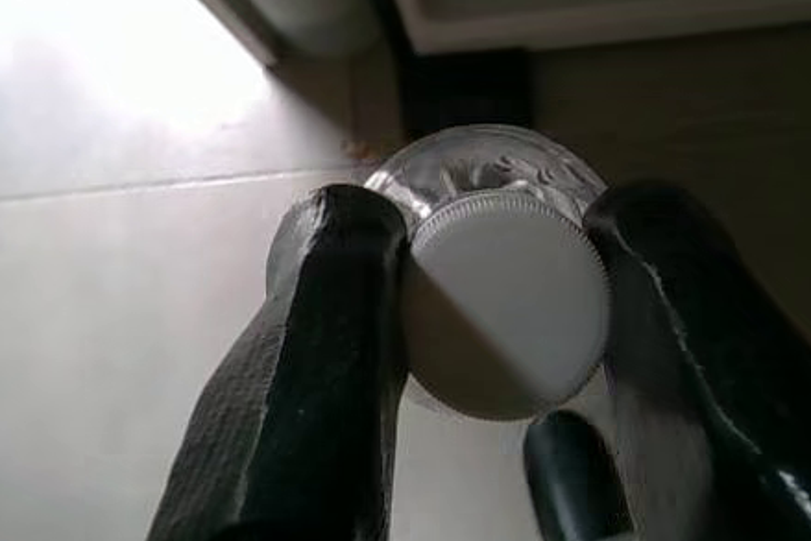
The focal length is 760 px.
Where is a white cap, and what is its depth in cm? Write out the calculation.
Pixel: (507, 279)
Edges: (505, 191), (505, 418)
Size in the image = 418 − 191 = 227 px
Physical size ≈ 2.7 cm
Distance = focal length × physical size / size in the image = 760 × 2.7 / 227 = 9.0 cm
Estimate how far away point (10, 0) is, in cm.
76.0
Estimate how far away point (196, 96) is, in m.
0.71
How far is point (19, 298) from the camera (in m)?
0.70
